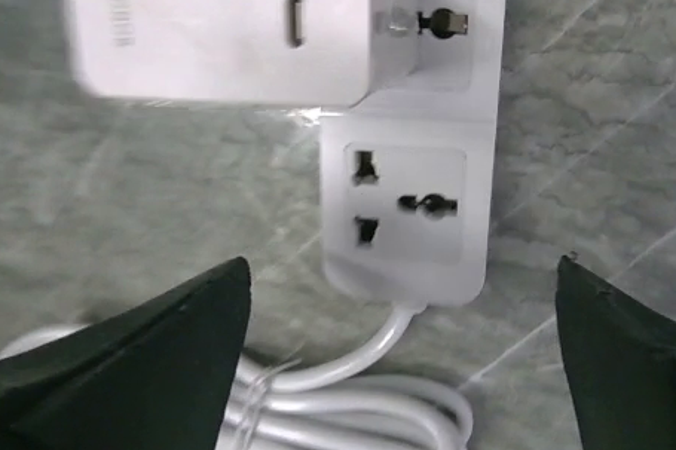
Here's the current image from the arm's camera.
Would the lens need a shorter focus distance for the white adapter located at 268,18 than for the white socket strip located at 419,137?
yes
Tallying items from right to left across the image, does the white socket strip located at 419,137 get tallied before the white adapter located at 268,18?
yes
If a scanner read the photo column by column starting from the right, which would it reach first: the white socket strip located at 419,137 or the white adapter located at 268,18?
the white socket strip
